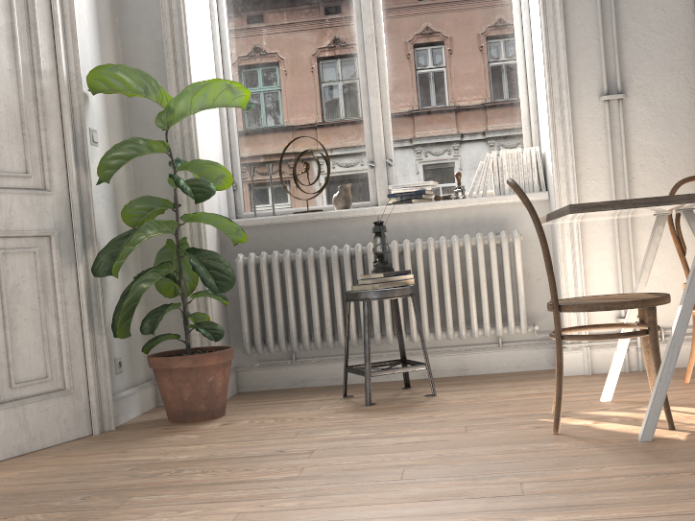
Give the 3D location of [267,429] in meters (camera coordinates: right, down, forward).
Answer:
(-0.33, 0.70, 3.53)

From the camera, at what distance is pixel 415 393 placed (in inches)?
161

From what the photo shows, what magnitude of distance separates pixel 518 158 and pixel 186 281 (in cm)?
183

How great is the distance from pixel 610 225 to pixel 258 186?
198 cm

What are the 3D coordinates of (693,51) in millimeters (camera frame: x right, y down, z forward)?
(1695, -1025, 4114)

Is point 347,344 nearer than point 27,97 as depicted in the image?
No

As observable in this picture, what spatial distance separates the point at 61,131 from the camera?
12.4 ft

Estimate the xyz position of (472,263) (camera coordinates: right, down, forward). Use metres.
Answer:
(0.67, 0.02, 4.54)

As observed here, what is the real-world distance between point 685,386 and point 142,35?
316cm

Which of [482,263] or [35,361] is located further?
[482,263]

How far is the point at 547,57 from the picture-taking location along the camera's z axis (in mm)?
4195

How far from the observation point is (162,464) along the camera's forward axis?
304 centimetres

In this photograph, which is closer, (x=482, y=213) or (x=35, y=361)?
(x=35, y=361)

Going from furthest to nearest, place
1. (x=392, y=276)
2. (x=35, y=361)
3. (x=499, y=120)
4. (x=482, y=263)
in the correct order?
(x=499, y=120) > (x=482, y=263) > (x=392, y=276) > (x=35, y=361)

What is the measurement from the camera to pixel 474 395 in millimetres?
3868

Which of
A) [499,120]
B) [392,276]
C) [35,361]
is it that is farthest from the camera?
[499,120]

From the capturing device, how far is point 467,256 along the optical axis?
436 cm

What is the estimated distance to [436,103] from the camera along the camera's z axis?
4789mm

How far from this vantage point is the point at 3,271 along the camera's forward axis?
3481mm

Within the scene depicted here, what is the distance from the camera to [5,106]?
357cm

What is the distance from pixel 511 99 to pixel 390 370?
5.85ft

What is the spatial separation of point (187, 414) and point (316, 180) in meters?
1.49

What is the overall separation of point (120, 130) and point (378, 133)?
1380 millimetres
